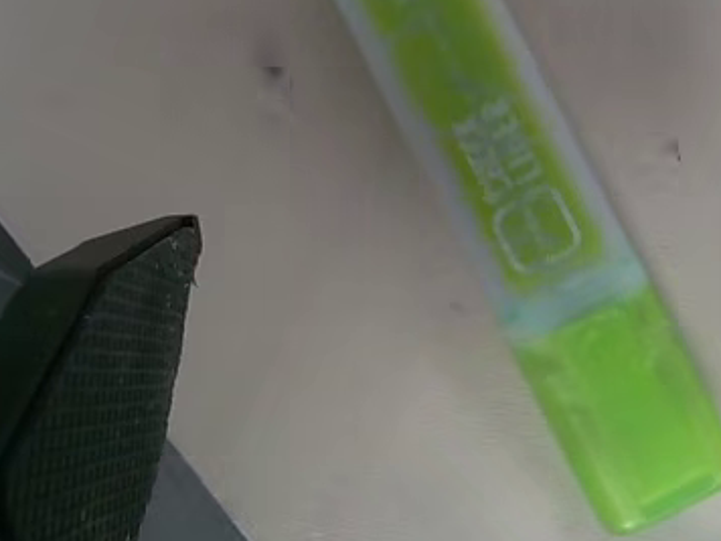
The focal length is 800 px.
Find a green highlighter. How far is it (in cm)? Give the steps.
Position in the image: (523, 197)
Opposite edges: (467, 233), (590, 171)
Size in pixels = sqrt((590 - 467)^2 + (233 - 171)^2) = 138 px
True size: about 2.3 cm
Depth = focal length * true size / size in pixels = 800 * 2.3 / 138 = 13.3 cm
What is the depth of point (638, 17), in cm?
13.7
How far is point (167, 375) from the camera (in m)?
0.090
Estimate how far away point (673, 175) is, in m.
0.135
